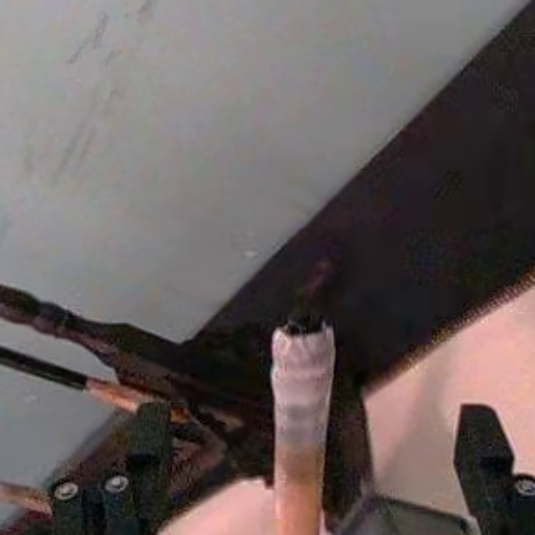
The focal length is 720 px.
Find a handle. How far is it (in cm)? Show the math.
Location: (300, 419)
Edges: (274, 445), (325, 445)
Size in pixels = 325 − 274 = 51 px
Actual size ≈ 1.3 cm
Depth = focal length × actual size ÷ size in pixels = 720 × 1.3 ÷ 51 = 18.4 cm
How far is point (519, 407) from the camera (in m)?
0.273
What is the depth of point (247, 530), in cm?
39.7
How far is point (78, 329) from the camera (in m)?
0.283
